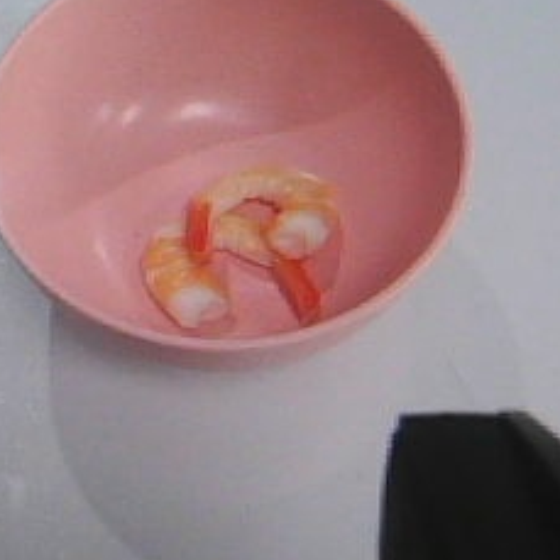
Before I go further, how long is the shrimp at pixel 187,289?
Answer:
30 millimetres
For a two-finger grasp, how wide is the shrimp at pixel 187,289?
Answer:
19 millimetres
